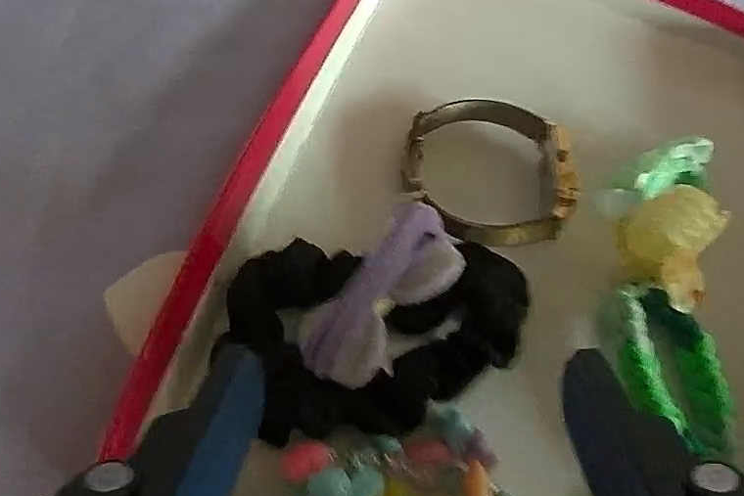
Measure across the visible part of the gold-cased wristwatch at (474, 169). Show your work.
Real span ~ 6.0 cm
Edges: (403, 154), (577, 191)
Apparent span = sqrt((577 - 403)**2 + (191 - 154)**2) = 178 px
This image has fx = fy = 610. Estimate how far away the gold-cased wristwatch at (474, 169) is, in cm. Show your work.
Depth = focal length * real span / apparent span = 610 * 6.0 / 178 = 20.6 cm
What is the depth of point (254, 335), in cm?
15.5
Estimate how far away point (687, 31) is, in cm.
27.8
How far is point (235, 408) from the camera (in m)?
0.10
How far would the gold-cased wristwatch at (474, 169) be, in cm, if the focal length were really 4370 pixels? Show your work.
Depth = focal length * real span / apparent span = 4370 * 6.0 / 178 = 147.3 cm
